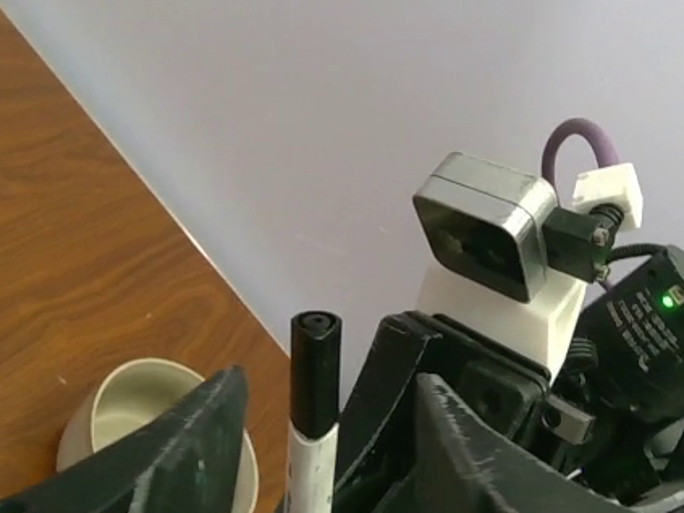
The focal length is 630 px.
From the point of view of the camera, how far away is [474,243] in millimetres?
206

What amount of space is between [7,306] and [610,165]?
1.434ft

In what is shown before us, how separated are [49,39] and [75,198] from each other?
28.8cm

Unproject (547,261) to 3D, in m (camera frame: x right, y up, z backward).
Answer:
(0.068, -0.002, -0.205)

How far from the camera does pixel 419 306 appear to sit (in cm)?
24.1

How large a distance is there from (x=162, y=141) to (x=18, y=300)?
0.343 meters

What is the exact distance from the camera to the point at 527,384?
19.3cm

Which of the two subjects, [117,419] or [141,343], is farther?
[141,343]

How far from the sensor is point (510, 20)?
2.093 ft

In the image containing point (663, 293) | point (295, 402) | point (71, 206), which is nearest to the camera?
point (295, 402)

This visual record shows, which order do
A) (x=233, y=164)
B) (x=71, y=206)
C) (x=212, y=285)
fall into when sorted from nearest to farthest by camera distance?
(x=71, y=206) < (x=212, y=285) < (x=233, y=164)

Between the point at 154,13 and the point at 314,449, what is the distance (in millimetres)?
704

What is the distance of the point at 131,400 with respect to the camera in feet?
1.579

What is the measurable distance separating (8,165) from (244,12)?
305 millimetres

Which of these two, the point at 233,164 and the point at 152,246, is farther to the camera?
the point at 233,164

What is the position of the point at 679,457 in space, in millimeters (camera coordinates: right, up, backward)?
(167, -99, -300)

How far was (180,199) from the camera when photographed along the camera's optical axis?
797 mm

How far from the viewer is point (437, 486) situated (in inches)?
4.26

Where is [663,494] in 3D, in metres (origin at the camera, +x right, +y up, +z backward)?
(0.162, -0.119, -0.304)

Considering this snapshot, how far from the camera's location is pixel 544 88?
0.645 m

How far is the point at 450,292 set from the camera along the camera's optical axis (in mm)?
232

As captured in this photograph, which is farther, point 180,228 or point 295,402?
point 180,228

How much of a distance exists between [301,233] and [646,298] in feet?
1.803
